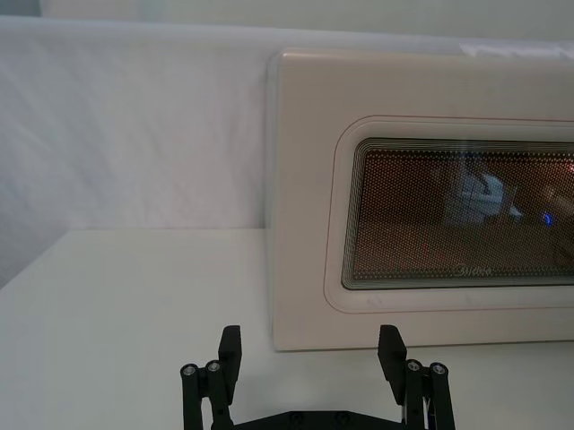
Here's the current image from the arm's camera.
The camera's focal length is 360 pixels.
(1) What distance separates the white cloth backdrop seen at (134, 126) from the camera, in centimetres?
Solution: 49.2
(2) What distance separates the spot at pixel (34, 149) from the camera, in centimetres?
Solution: 48.7
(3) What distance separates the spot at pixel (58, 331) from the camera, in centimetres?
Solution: 34.0
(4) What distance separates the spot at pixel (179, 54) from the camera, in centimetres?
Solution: 46.1
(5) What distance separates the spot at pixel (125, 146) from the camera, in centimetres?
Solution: 50.2
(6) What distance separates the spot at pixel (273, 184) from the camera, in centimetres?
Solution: 25.5
